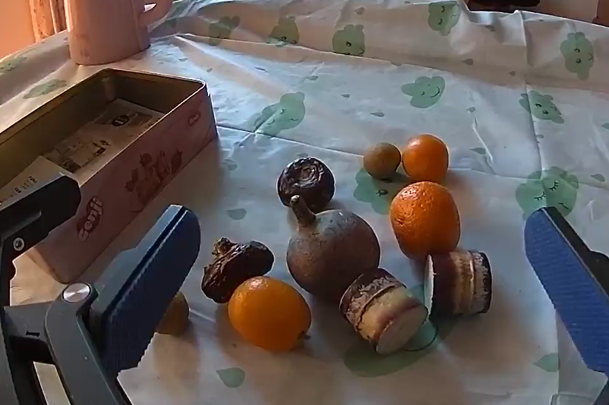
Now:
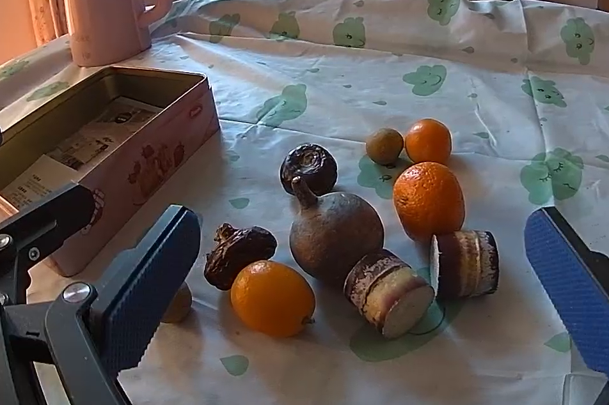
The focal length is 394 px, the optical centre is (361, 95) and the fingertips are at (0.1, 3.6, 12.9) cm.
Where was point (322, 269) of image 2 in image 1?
[319, 286]
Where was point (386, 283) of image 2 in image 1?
[382, 303]
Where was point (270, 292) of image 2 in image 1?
[267, 307]
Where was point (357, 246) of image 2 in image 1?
[354, 265]
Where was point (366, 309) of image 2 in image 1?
[361, 327]
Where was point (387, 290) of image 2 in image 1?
[382, 310]
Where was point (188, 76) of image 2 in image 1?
[187, 82]
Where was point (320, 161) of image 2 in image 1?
[318, 175]
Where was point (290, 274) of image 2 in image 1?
[287, 290]
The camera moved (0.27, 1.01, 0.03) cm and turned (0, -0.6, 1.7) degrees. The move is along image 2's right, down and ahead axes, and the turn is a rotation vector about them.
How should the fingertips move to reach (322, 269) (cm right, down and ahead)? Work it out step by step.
Same point in image 1: (319, 286)
Lens distortion: too large to triangulate
Depth by eye ≈ 17.0 cm
Right of the camera ≈ -1.8 cm
Down from the camera ≈ 8.1 cm
Offset = (right, down, depth) - fingertips = (-1.8, 8.1, 17.0) - (0.1, 3.6, 12.9) = (-1.9, 4.5, 4.1) cm
Between the fingers? no
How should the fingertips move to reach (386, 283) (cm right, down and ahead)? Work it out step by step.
Same point in image 1: (382, 303)
Lens distortion: too large to triangulate
Depth by eye ≈ 15.6 cm
Right of the camera ≈ 1.1 cm
Down from the camera ≈ 8.2 cm
Offset = (right, down, depth) - fingertips = (1.1, 8.2, 15.6) - (0.1, 3.6, 12.9) = (1.0, 4.6, 2.7) cm
Between the fingers? no
